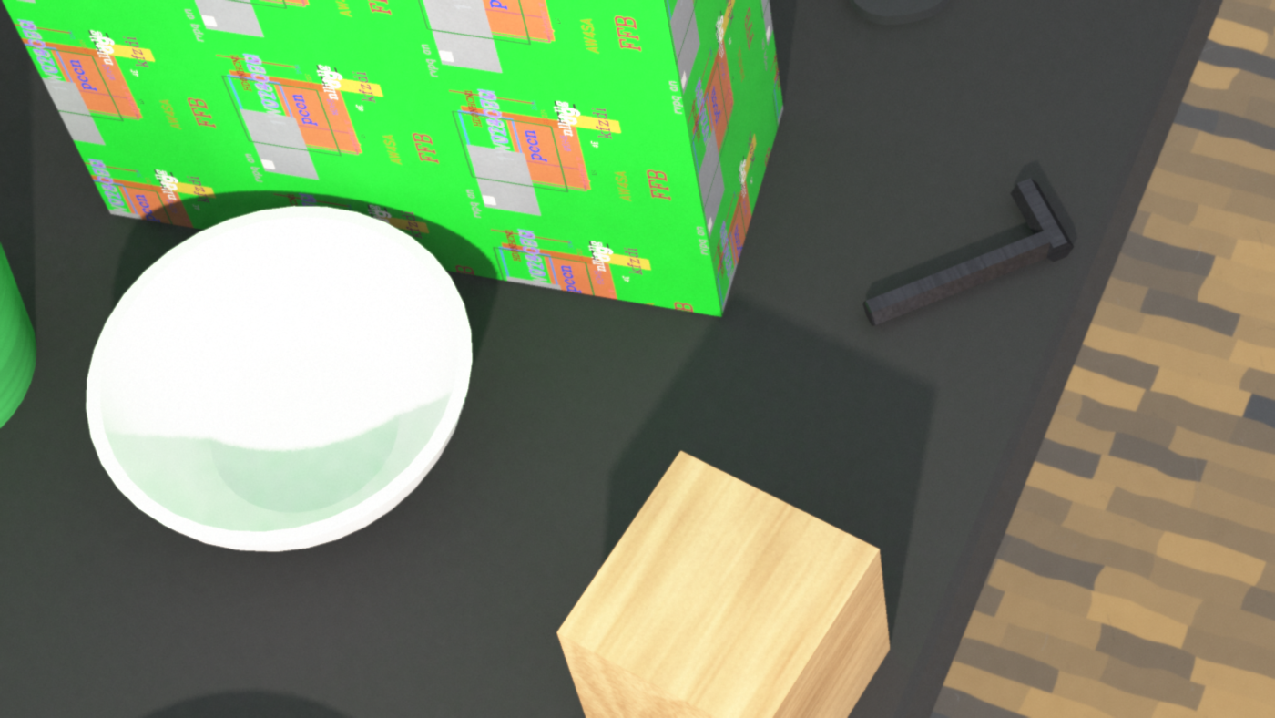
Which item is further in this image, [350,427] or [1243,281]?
[1243,281]

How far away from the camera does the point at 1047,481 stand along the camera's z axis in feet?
4.620

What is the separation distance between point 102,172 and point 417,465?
0.120 meters

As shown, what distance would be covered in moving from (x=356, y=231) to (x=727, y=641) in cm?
14.2

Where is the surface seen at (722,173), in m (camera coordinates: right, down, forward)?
(0.019, -0.040, 0.610)

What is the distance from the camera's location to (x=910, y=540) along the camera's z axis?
600 millimetres

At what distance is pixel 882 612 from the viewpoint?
57.1 cm

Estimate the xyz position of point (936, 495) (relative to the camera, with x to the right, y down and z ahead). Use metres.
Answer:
(0.065, 0.029, 0.605)

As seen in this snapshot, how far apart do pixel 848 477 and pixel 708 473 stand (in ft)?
0.189

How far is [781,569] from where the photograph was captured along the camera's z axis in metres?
0.549

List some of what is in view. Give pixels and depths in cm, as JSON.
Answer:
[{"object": "bowl", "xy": [280, 378], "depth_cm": 63.6}]

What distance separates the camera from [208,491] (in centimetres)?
62.0

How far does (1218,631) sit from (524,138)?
0.841m

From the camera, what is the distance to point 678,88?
560 mm

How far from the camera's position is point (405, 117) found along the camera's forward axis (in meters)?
0.597

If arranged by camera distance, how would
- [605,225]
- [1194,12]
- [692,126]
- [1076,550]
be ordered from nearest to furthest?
[692,126] < [605,225] < [1194,12] < [1076,550]

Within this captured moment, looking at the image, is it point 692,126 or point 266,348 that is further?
point 266,348

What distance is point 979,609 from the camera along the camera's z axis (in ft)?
4.517
